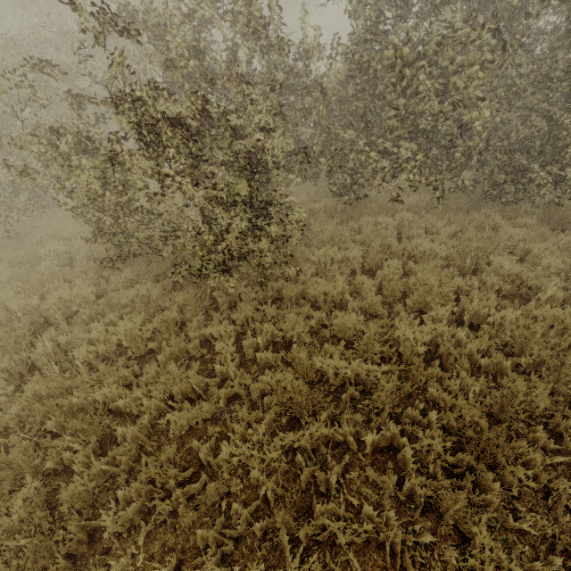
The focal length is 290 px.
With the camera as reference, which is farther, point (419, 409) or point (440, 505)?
point (419, 409)

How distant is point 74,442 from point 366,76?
7.90 m

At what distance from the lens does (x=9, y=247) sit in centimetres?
827

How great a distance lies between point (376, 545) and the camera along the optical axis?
293 centimetres

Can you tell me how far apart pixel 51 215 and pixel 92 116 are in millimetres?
3656

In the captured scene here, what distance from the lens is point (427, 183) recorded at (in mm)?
6035

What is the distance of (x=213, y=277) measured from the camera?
14.8 feet

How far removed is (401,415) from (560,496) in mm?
1708

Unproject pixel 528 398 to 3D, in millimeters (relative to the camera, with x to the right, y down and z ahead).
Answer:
(2959, 1374, 3475)

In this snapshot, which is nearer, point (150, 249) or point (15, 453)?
point (15, 453)

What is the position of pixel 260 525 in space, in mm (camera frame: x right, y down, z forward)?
(-258, 2527, 3000)

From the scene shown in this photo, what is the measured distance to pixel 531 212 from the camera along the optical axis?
26.1 feet

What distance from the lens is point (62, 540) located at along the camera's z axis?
2904mm

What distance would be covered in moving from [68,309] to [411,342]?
669 centimetres

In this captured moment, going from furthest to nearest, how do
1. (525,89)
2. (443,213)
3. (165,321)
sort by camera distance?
(443,213) > (525,89) > (165,321)

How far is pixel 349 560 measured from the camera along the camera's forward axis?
2746 millimetres

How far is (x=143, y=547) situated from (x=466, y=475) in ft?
11.8

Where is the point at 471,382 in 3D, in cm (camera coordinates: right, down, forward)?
(262, 137, 403)

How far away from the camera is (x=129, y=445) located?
12.0ft

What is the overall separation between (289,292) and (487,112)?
15.5 ft

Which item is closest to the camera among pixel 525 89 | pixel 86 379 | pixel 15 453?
pixel 15 453

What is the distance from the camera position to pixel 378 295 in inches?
210

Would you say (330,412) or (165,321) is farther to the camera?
(165,321)
